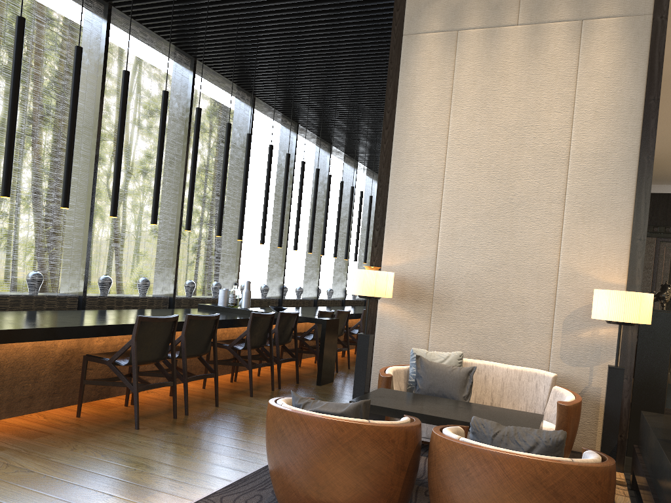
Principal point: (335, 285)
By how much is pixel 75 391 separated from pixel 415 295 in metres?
2.92

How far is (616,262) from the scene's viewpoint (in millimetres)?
4326

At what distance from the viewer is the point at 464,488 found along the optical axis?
2.38 meters

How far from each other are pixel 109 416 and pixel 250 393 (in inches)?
58.7

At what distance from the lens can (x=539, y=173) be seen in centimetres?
455

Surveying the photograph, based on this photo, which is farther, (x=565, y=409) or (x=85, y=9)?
(x=85, y=9)

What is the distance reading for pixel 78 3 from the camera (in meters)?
5.94

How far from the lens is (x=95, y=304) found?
21.3ft

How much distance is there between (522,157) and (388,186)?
44.2 inches

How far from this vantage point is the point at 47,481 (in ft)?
10.2

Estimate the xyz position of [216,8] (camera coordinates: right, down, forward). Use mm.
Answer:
(-1252, -2923, 6104)

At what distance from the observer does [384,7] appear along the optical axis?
571 cm

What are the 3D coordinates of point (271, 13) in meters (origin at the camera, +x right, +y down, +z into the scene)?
(-0.67, -2.86, 6.08)

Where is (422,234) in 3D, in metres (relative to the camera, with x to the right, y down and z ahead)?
(0.73, -0.44, 4.91)

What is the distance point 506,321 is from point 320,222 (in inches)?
294

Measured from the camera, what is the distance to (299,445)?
8.63 ft

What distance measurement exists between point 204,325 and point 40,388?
133 cm

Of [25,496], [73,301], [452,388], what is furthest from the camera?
[73,301]

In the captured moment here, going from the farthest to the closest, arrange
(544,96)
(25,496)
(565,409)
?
(544,96) > (565,409) > (25,496)

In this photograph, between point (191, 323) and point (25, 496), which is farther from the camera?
point (191, 323)

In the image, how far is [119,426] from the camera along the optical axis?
13.9 ft

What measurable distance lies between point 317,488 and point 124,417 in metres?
2.43

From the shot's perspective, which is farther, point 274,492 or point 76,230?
point 76,230
